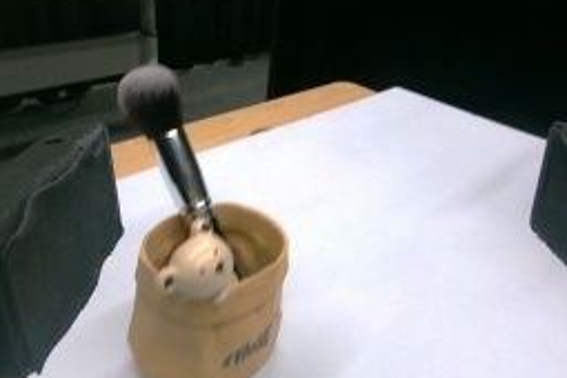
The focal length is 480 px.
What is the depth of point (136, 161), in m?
0.487
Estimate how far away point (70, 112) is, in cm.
209.2
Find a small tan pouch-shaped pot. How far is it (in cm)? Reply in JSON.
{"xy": [201, 343], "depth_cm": 22.5}
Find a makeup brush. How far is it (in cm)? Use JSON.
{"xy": [147, 87], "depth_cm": 24.3}
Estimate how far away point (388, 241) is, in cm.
39.4
